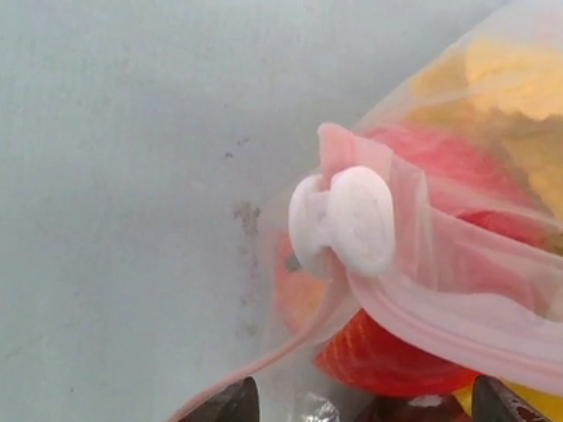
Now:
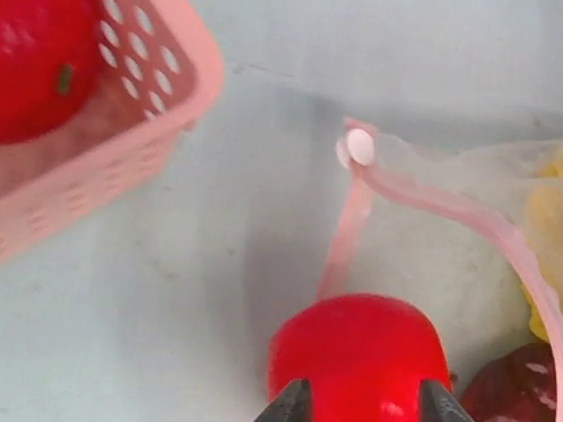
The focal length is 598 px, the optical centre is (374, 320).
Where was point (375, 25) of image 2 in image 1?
out of view
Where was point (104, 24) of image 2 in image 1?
out of view
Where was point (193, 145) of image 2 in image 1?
out of view
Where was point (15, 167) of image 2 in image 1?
out of view
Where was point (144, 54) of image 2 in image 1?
out of view
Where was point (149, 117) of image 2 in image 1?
out of view
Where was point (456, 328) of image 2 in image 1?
out of view
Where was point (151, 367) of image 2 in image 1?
out of view
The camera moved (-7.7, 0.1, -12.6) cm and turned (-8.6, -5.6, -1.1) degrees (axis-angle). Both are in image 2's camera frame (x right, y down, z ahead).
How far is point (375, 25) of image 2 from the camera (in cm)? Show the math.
In image 1: out of view, so can't triangulate
Depth by eye ~ 31.7 cm
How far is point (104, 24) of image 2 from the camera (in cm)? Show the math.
In image 1: out of view, so can't triangulate
Depth by eye ~ 21.9 cm
